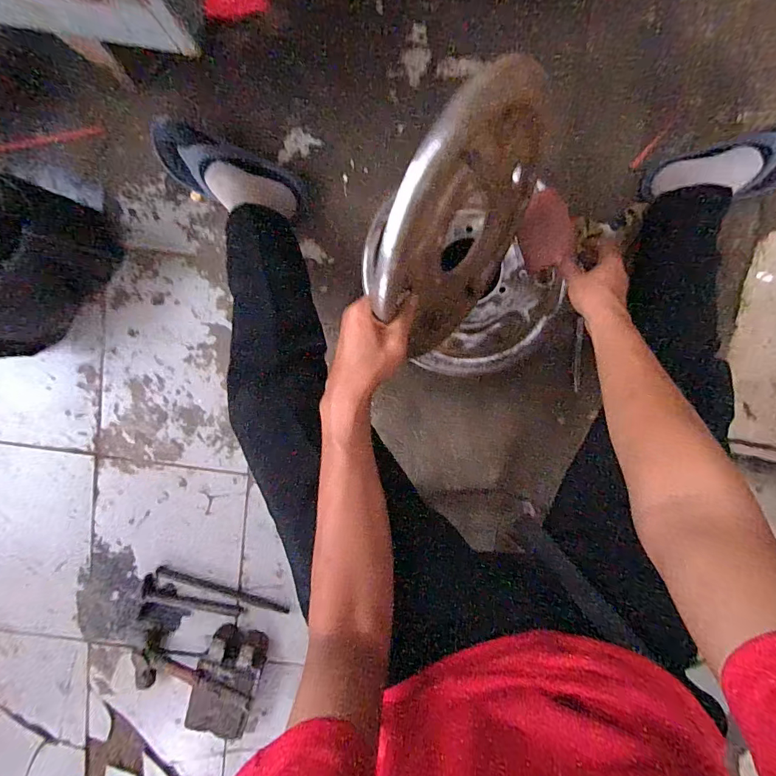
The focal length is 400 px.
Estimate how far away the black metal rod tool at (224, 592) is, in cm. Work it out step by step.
Edges: (143, 580), (289, 608)
Real size across the view ≈ 30.6 cm
Size in pixels = sqrt((289 - 143)^2 + (608 - 580)^2) = 149 px
Distance = focal length * real size / size in pixels = 400 * 30.6 / 149 = 82.1 cm
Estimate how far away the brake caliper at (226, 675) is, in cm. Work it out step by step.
Edges: (242, 628), (209, 733)
Real size across the view ≈ 21.8 cm
Size in pixels = sqrt((242 - 209)^2 + (733 - 628)^2) = 110 px
Distance = focal length * real size / size in pixels = 400 * 21.8 / 110 = 79.3 cm
